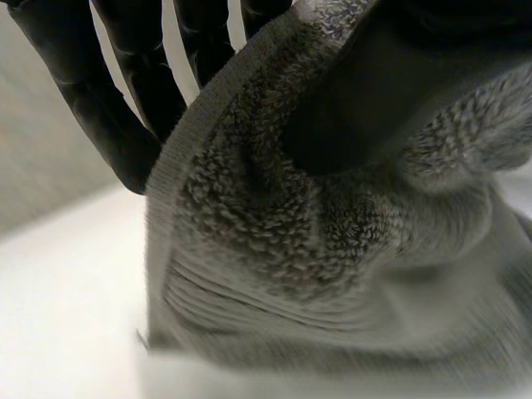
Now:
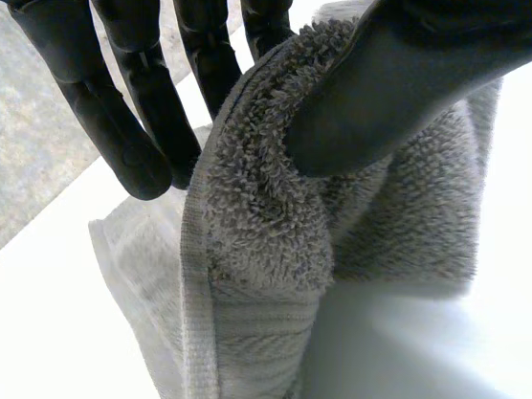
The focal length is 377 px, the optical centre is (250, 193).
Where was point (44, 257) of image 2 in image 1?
[96, 243]
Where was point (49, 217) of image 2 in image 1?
[111, 201]
